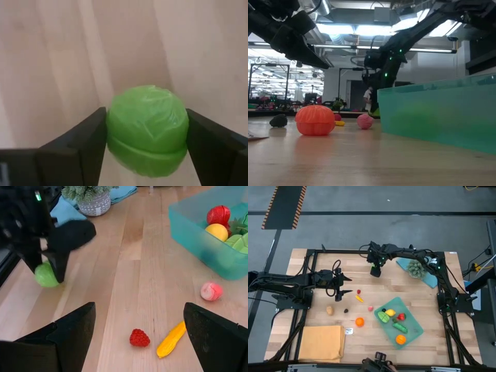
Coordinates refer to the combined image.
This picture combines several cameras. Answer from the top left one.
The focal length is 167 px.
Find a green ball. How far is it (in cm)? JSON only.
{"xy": [147, 128], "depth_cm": 8.2}
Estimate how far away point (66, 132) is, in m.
0.072
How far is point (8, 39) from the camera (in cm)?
13.8
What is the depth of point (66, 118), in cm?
13.6
